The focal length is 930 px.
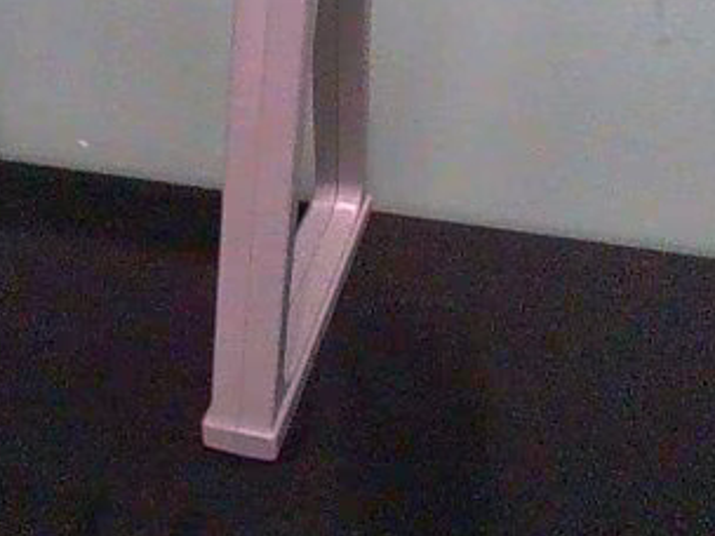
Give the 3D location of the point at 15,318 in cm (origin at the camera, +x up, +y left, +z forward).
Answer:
(-2.0, 13.5, 35.2)

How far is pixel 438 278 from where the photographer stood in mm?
386

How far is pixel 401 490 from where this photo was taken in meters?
0.29

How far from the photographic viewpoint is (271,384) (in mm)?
284

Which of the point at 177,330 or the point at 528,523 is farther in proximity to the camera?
the point at 177,330

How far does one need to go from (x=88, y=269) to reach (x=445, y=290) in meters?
0.15

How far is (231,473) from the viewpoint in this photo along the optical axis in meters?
0.29

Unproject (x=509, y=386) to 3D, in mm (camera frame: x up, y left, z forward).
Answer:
(-42, -52, 332)

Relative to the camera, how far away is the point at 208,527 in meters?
0.27

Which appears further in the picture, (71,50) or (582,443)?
(71,50)

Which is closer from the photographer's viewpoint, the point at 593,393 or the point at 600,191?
the point at 593,393

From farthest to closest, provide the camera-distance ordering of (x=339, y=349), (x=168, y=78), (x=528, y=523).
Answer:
(x=168, y=78) → (x=339, y=349) → (x=528, y=523)

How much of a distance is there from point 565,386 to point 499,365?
24 millimetres

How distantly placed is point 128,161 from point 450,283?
183 millimetres

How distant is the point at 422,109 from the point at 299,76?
16.5 cm

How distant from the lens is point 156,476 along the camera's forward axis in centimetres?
28.6

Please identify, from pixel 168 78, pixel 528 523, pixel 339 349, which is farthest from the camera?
pixel 168 78

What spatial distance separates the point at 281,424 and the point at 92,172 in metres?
0.22

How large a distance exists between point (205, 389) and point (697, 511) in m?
0.16

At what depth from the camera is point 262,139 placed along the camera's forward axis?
26.0cm

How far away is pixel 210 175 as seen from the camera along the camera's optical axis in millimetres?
459

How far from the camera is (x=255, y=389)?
28.6 centimetres

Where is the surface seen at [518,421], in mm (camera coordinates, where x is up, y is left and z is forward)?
(-52, -53, 316)
